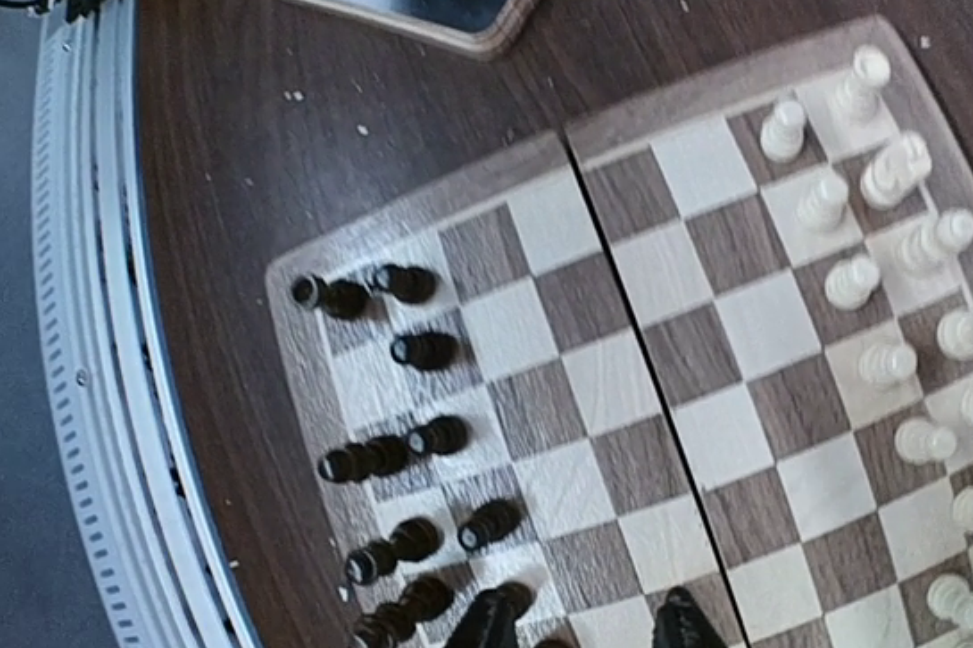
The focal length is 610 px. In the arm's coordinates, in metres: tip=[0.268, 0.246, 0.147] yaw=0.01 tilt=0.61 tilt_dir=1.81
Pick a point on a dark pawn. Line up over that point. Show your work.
Dark pawn: pixel (340, 299)
Going straight down, the gripper lands at: (635, 502)
Gap right in the picture ≈ -0.109 m
Gap up in the picture ≈ 0.075 m
Picture right, in the arm's axes = (cos(yaw), sin(yaw)) = (cos(0.01), sin(0.01)) = (1.000, 0.010)
Picture up, in the arm's axes = (-sin(yaw), cos(yaw)) = (-0.010, 1.000)
Move = gap right × picture right + gap up × picture up = -0.109 × (1.000, 0.010) + 0.075 × (-0.010, 1.000) = (-0.110, 0.074) m
New position = tip + move = (0.268, 0.246) + (-0.110, 0.074) = (0.158, 0.320) m
Length of the move = √((-0.110)² + 0.074²) = 0.133 m
Lined up already (within 0.02 m)? 0.133 ≥ 0.02, so no
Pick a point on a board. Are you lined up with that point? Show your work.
Board: pixel (657, 379)
Going straight down, the gripper lands at: (635, 502)
Gap right in the picture ≈ 0.008 m
Gap up in the picture ≈ 0.043 m
Picture right, in the arm's axes = (cos(yaw), sin(yaw)) = (cos(0.01), sin(0.01)) = (1.000, 0.010)
Picture up, in the arm's axes = (-sin(yaw), cos(yaw)) = (-0.010, 1.000)
Move = gap right × picture right + gap up × picture up = 0.008 × (1.000, 0.010) + 0.043 × (-0.010, 1.000) = (0.008, 0.043) m
New position = tip + move = (0.268, 0.246) + (0.008, 0.043) = (0.276, 0.289) m
Length of the move = √(0.008² + 0.043²) = 0.044 m
Lined up (within 0.02 m)? 0.044 ≥ 0.02, so no
